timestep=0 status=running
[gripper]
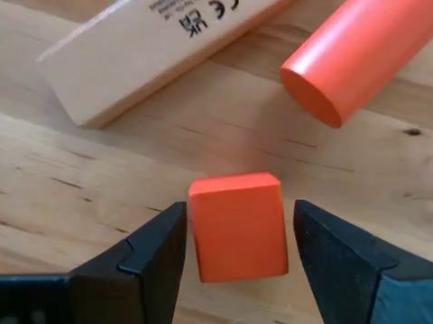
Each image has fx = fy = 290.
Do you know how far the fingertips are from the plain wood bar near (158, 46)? Roughly 6.7 centimetres
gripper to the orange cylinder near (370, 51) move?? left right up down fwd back Right by 3.8 centimetres / up by 5.7 centimetres / forward by 0.3 centimetres
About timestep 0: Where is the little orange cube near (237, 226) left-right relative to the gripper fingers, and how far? Left by 0.4 centimetres
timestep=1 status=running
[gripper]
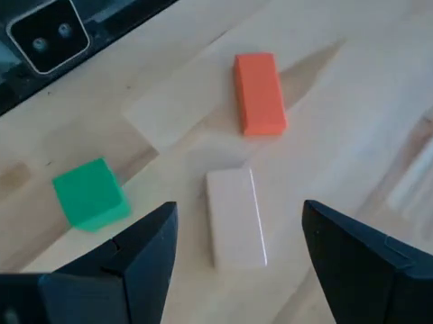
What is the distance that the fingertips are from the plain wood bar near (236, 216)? Roughly 7.1 centimetres
